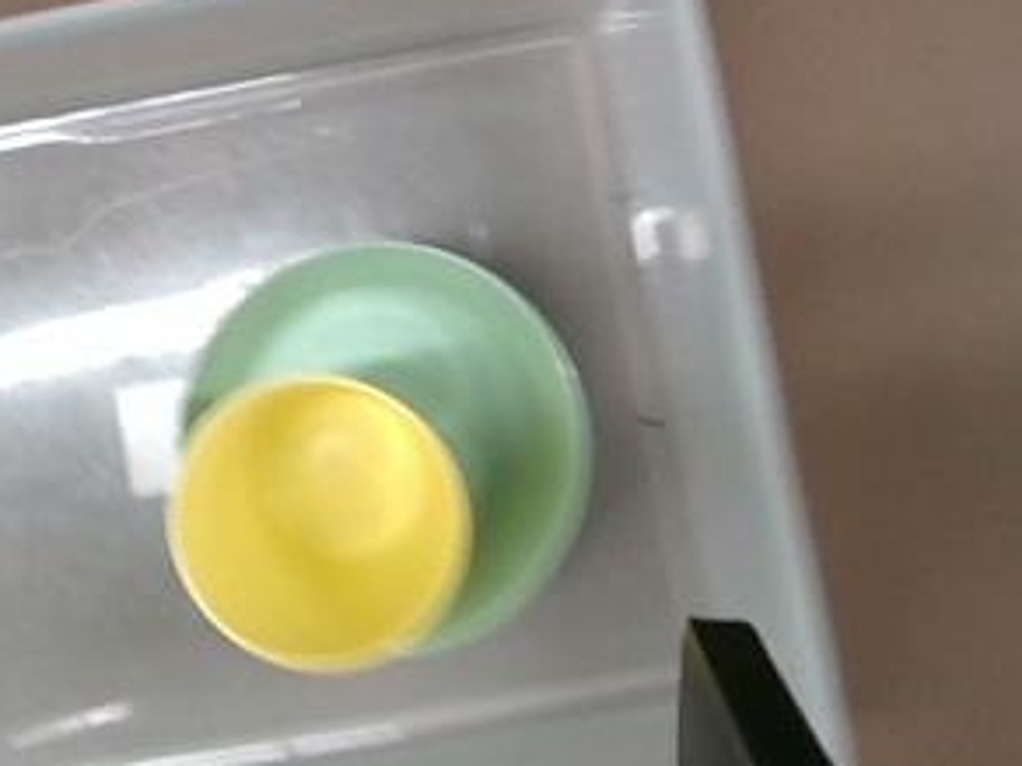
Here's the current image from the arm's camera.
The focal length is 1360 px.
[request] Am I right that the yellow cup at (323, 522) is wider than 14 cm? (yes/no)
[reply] No
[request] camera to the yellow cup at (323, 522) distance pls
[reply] 36.9 cm
